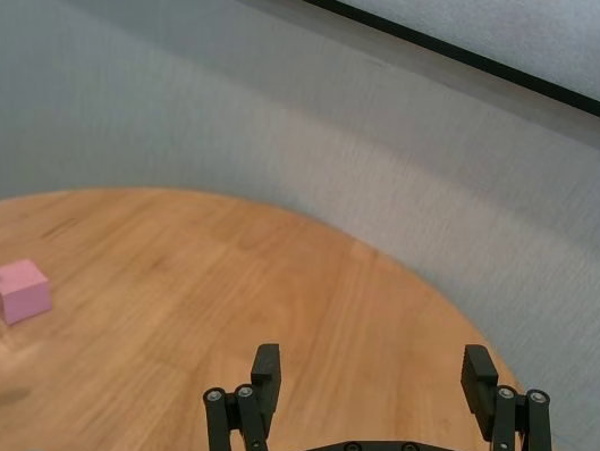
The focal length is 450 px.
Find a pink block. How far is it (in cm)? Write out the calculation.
Pixel: (20, 291)
Edge pixels: (8, 263), (28, 317)
Span in the image = √((28 − 8)² + (317 − 263)²) = 58 px
True span ≈ 4.3 cm
Depth = focal length × true span / span in the image = 450 × 4.3 / 58 = 33.4 cm
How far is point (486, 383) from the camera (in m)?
0.153
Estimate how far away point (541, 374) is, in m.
0.523
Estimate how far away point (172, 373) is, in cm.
33.4
